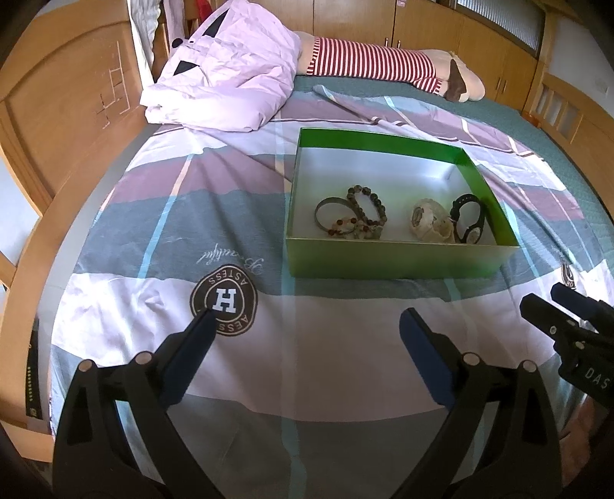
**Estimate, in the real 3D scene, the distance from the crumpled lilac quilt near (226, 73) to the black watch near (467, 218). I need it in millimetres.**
about 579mm

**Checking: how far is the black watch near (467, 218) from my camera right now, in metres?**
about 0.303m

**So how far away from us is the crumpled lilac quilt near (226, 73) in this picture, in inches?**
about 16.7in

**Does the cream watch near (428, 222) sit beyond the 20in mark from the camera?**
no

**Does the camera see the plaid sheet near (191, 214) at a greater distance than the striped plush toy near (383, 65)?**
no

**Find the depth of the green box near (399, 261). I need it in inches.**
about 8.9in

